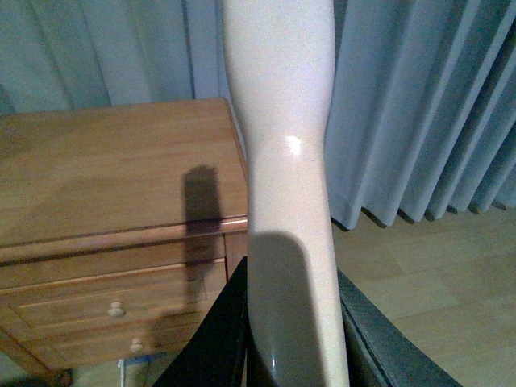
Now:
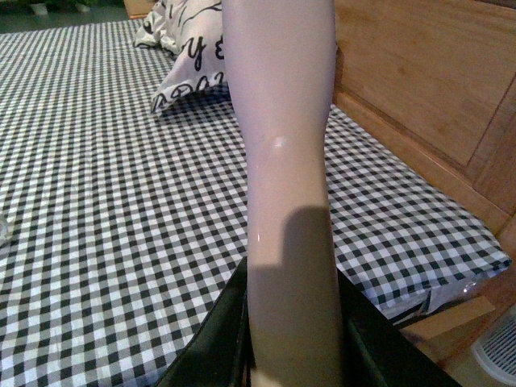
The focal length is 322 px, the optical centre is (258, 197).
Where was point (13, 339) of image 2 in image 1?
out of view
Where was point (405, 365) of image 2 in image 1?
on the gripper
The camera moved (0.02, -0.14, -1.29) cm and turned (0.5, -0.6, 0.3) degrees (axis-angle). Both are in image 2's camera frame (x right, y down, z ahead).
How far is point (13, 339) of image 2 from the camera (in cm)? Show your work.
In image 1: out of view, so can't triangulate
Depth ≈ 32.2 cm
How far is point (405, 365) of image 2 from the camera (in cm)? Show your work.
In image 1: it moves with the camera, so can't triangulate
Depth ≈ 6.0 cm
